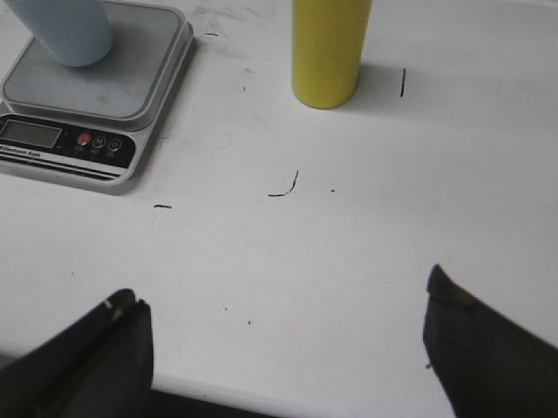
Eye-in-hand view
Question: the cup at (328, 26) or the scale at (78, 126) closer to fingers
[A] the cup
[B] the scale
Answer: [A]

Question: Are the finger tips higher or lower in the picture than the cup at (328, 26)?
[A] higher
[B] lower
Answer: [B]

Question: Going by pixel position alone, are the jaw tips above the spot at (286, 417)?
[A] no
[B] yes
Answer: [B]

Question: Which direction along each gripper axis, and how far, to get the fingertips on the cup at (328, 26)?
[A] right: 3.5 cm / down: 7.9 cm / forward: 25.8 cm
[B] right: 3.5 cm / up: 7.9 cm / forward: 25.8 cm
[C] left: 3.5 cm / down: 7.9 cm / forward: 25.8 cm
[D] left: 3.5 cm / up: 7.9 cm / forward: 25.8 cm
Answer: [B]

